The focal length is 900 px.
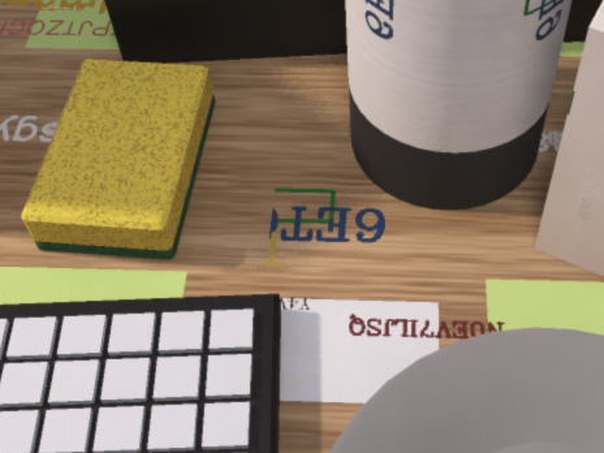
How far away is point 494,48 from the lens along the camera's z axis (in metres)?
0.314

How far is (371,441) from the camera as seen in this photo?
31.9 cm

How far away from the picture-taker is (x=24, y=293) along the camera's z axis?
0.384 meters

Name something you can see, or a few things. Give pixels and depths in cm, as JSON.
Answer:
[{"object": "sponge", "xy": [123, 160], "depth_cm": 38.9}]

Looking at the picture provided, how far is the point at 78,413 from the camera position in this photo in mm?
334

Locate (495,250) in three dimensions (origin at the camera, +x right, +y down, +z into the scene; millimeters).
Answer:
(82, 10, 380)

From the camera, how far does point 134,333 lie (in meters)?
0.350

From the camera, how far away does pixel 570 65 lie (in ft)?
1.439

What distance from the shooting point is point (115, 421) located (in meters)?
0.331

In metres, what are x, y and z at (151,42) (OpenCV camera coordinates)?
(-0.074, -0.091, 0.445)

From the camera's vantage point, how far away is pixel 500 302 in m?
0.366

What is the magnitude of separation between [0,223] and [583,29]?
292mm
